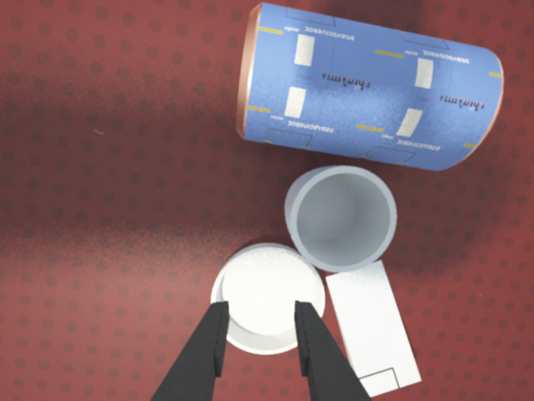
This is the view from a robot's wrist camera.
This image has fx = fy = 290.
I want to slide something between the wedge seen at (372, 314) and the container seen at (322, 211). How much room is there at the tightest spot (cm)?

2.6

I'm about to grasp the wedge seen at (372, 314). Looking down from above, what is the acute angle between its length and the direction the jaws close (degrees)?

73

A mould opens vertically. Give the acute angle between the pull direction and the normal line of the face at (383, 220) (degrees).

89

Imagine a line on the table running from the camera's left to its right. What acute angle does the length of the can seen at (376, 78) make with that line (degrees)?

9

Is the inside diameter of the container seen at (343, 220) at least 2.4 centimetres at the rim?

Yes.

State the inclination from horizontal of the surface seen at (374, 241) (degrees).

89

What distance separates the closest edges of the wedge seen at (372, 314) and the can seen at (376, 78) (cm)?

7.3

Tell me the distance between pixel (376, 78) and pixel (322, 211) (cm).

9.3

